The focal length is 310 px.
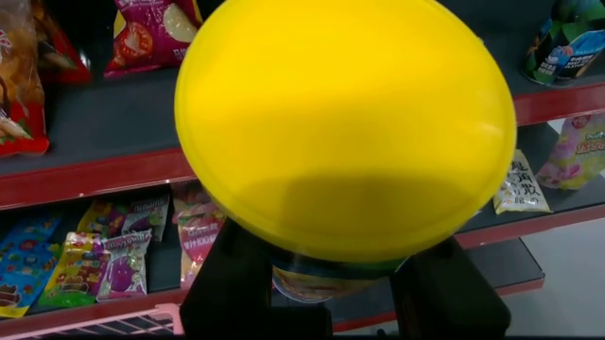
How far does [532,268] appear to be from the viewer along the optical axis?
107.3cm

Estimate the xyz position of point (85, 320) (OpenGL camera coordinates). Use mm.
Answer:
(-462, -308, -645)

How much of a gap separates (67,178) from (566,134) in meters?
0.93

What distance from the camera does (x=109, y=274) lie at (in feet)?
2.16

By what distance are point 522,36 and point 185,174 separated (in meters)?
0.51

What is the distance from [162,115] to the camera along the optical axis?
0.38 metres

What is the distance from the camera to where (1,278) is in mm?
686

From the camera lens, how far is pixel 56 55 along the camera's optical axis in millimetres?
426

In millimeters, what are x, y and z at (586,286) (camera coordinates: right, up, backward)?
(1023, -405, -1122)

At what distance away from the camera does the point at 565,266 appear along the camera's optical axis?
1.16 m

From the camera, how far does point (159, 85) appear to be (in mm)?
427

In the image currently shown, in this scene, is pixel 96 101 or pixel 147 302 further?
pixel 147 302

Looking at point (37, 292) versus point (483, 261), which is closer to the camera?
point (37, 292)

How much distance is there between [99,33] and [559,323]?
1.52 meters

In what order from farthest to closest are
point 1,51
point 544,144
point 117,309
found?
point 544,144, point 117,309, point 1,51

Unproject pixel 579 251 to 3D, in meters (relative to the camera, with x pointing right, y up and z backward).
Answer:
(1.071, -0.298, -1.200)

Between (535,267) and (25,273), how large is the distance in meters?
1.50

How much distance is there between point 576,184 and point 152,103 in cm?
96.6

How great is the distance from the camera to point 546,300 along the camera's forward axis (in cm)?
109.1

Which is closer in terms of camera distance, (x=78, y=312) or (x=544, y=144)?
(x=78, y=312)

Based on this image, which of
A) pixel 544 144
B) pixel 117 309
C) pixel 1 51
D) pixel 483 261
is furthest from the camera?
pixel 483 261

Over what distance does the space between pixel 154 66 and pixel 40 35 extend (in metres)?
0.15

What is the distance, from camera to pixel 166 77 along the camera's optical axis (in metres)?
0.44
